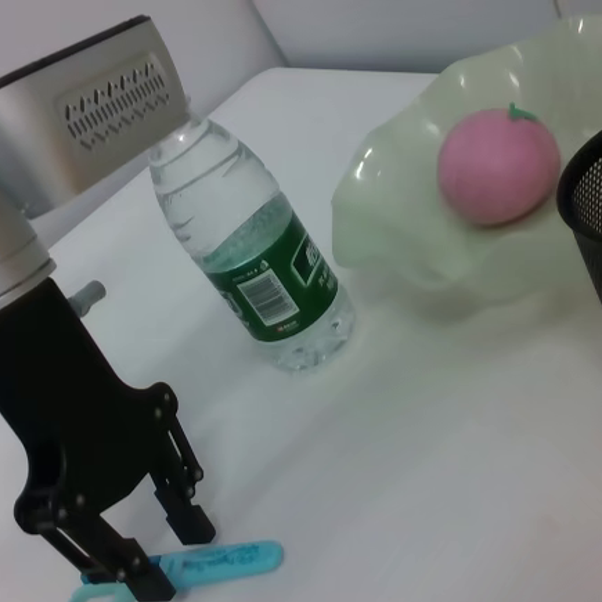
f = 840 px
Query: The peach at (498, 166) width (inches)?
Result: About 2.5 inches
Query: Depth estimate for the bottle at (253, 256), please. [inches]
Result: About 16.8 inches
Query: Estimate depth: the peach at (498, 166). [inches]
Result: About 17.4 inches
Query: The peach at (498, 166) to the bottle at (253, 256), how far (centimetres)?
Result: About 13.8 centimetres
